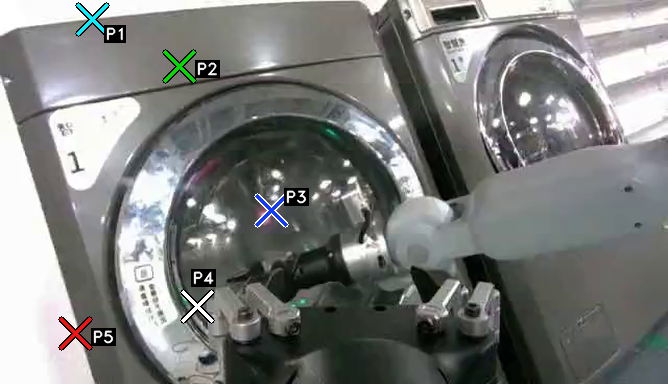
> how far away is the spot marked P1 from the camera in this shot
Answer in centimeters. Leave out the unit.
55.4
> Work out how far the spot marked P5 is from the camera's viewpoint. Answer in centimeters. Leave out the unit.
52.1
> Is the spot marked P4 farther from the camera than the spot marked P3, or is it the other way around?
spot marked P3
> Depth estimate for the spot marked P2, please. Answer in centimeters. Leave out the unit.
58.4
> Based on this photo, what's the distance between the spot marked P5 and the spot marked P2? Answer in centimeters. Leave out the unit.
45.4
